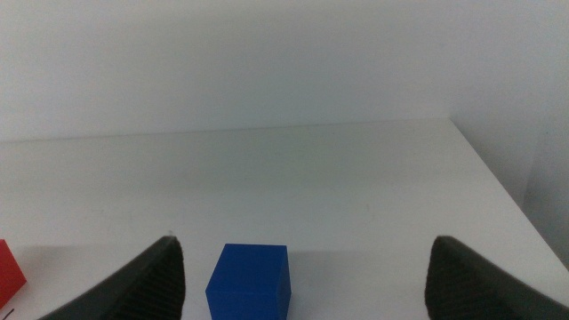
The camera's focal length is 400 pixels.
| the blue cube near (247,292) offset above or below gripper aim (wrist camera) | Down 10.6 cm |
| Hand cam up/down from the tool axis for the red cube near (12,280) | Down |
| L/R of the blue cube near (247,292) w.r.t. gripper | Left |
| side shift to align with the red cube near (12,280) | Left 24.4 cm |
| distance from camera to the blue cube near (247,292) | 27.4 cm |
